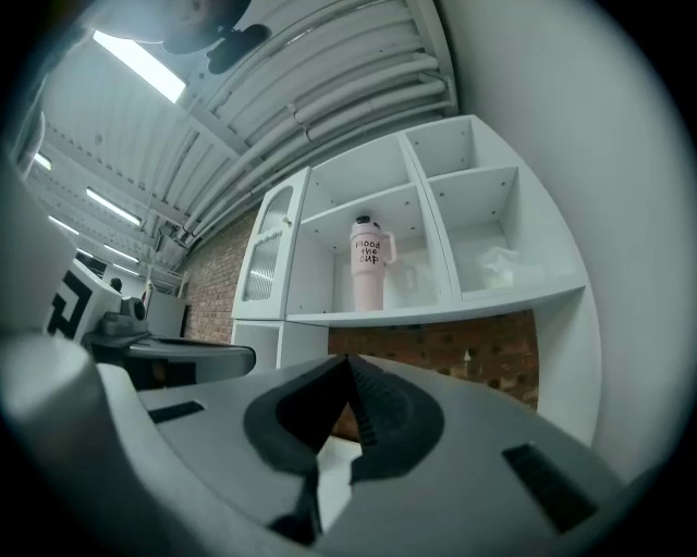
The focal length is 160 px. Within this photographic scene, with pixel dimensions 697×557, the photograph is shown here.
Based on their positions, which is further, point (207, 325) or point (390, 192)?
point (207, 325)

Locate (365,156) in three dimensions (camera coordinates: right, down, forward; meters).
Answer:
(0.066, -0.478, 0.566)

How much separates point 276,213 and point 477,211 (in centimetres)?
75.0

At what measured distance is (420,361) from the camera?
54.9cm

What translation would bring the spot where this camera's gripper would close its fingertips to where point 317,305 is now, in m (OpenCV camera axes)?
(-0.110, 0.056, 0.494)

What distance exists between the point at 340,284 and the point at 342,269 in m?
0.070

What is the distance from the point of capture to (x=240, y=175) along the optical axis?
4.078 ft

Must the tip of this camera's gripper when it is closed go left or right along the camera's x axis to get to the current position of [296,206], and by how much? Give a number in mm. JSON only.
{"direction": "left", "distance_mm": 178}

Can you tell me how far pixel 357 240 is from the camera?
1.416 feet

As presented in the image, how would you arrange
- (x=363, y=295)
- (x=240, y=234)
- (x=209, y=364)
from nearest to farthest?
(x=209, y=364) → (x=363, y=295) → (x=240, y=234)

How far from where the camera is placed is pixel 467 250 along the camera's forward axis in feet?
1.649

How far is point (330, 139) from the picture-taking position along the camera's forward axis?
992 millimetres

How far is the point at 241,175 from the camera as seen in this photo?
4.118ft

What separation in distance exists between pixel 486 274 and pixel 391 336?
0.418 meters

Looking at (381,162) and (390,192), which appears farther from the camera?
(381,162)

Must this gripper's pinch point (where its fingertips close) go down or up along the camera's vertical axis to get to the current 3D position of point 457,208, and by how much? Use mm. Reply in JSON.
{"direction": "up", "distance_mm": 265}

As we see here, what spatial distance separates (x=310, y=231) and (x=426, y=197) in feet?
1.277

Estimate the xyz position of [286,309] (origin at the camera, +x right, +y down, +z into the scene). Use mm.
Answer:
(-183, 99, 462)

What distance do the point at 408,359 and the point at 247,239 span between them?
1.637m

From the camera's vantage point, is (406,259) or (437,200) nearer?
(437,200)

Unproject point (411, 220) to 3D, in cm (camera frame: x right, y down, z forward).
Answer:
(20.2, -18.1, 49.8)

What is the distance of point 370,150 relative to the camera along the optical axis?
0.543 metres

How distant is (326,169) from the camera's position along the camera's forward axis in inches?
24.65

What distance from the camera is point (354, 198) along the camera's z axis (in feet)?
2.580

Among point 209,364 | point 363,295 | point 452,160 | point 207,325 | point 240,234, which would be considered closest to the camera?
point 209,364

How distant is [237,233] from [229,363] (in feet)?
6.532

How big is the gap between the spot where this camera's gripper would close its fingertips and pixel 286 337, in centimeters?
40.3
